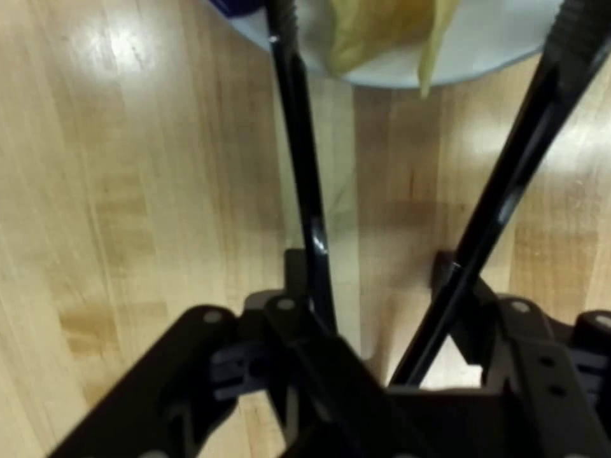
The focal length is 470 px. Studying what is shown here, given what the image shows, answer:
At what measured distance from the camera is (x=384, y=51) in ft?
0.385

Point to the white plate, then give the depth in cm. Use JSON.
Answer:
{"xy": [494, 47], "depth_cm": 11.3}

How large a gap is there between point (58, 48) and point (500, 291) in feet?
0.566

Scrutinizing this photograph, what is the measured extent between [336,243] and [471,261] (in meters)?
0.050

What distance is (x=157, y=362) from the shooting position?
9.8 centimetres

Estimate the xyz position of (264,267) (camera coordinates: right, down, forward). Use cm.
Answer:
(-1.6, 1.5, 17.7)

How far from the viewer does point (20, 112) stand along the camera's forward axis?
0.163 m

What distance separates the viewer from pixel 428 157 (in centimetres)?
15.2

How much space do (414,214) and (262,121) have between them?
60 millimetres

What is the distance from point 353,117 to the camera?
0.150 metres

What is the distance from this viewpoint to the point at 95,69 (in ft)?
0.504

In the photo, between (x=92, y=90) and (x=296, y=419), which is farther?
(x=92, y=90)

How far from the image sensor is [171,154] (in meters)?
0.163

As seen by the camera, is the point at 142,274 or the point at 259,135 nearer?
the point at 259,135

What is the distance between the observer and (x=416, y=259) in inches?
6.60

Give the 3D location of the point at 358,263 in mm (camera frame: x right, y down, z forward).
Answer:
(19, 12, 171)

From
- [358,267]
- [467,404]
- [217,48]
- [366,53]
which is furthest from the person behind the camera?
[358,267]

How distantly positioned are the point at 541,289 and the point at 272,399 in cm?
10.4
